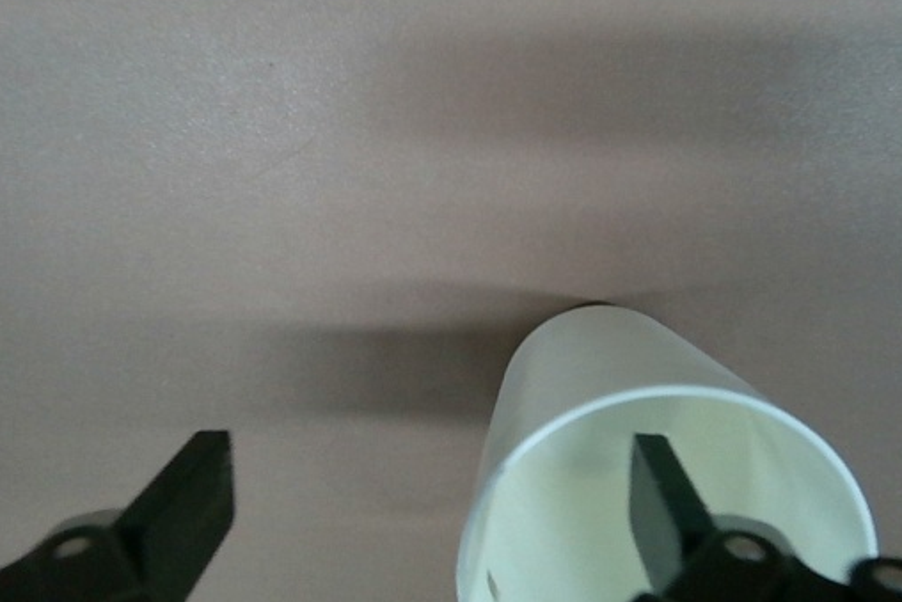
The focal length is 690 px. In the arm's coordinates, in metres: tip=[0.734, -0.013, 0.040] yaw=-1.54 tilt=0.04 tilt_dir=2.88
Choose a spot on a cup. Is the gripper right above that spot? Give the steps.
Cup: pixel (549, 558)
Spot straight below the gripper: (442, 398)
Error right in the image ≈ 0.029 m
Error up in the image ≈ -0.026 m
Image right, in the arm's axes = (cos(yaw), sin(yaw)) = (cos(-1.54), sin(-1.54)) = (0.031, -1.000)
Image up, in the arm's axes = (-sin(yaw), cos(yaw)) = (1.000, 0.031)
Move = error right × image right + error up × image up = 0.029 × (0.031, -1.000) + (-0.026) × (1.000, 0.031) = (-0.025, -0.030) m
New position = tip + move = (0.734, -0.013) + (-0.025, -0.030) = (0.709, -0.043) m
Length of the move = √((-0.025)² + (-0.030)²) = 0.039 m
Lined up (within 0.02 m)? 0.039 ≥ 0.02, so no
